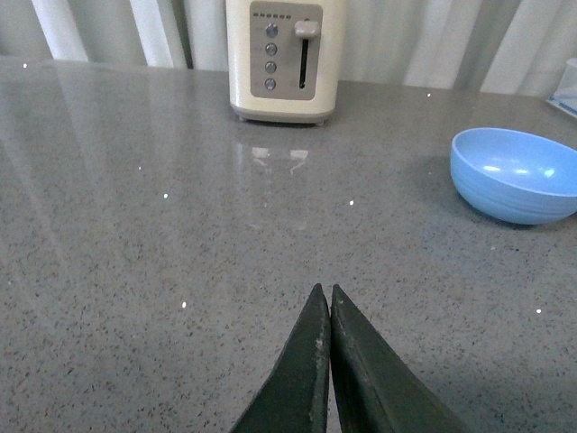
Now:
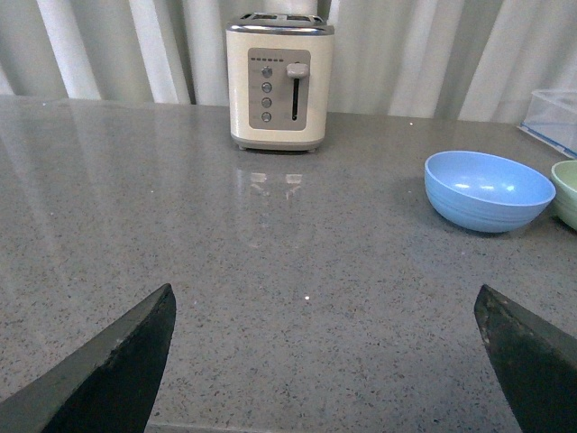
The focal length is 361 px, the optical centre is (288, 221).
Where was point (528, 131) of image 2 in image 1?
[560, 105]
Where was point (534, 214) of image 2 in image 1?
[575, 206]
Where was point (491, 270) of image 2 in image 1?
[527, 269]
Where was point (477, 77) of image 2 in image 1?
[505, 43]
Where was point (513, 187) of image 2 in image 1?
[552, 172]
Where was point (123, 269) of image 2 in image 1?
[101, 261]
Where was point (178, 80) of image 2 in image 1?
[174, 41]
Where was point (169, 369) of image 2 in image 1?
[150, 390]
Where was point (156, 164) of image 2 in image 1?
[146, 136]
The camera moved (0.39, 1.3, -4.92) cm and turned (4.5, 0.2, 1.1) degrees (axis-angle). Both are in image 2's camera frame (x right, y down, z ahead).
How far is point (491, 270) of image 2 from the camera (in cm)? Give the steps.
In image 1: (527, 269)
Lens distortion: small
Without the rotation = (527, 269) rotated by (-4.5, -0.2, -1.1) degrees = (529, 293)
Disparity in x = 529 - 491 = 38 px
Pixels from centre = 529 - 288 = 241 px
Depth = (focal length × move right - pixels from centre × move ahead) / disparity = (361 × 0.39 - 241 × (-4.92)) / 38 = (140.79 - (-1185.72)) / 38 = 1326.51 / 38 = 34.9 cm
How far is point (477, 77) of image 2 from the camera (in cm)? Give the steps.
In image 1: (505, 43)
Lens distortion: small
Without the rotation = (505, 43) rotated by (-4.5, -0.2, -1.1) degrees = (493, 73)
Disparity in x = 493 - 477 = 16 px
Pixels from centre = 493 - 288 = 205 px
Depth = (focal length × move right - pixels from centre × move ahead) / disparity = (361 × 0.39 - 205 × (-4.92)) / 16 = (140.79 - (-1008.6)) / 16 = 1149.39 / 16 = 71.8 cm
